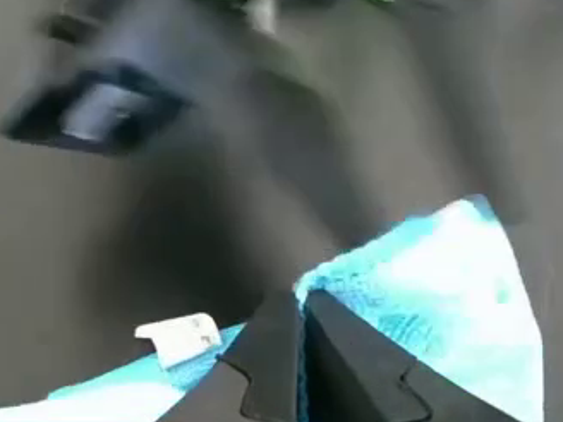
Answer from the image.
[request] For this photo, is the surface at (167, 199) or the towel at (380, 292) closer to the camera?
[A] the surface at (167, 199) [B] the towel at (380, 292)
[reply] B
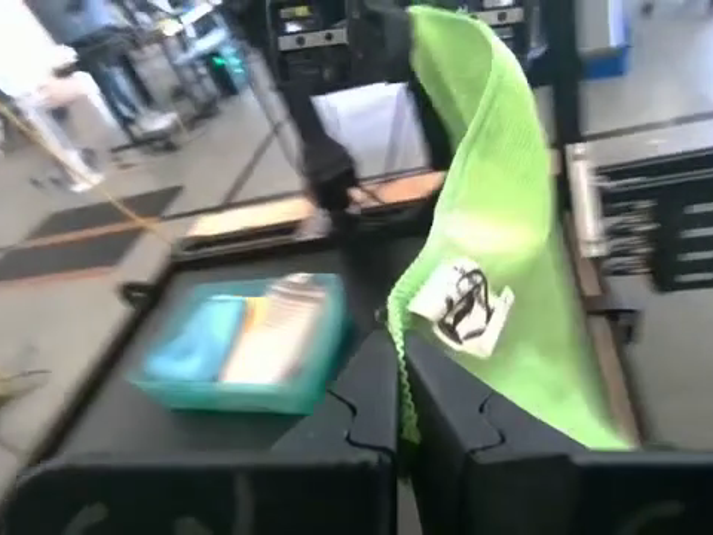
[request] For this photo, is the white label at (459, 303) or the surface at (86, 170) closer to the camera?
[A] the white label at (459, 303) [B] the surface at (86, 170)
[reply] A
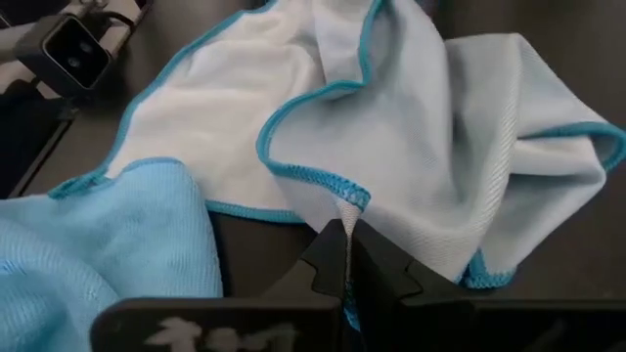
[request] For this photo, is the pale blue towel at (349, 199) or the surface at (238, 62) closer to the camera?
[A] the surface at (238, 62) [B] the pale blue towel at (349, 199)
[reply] B
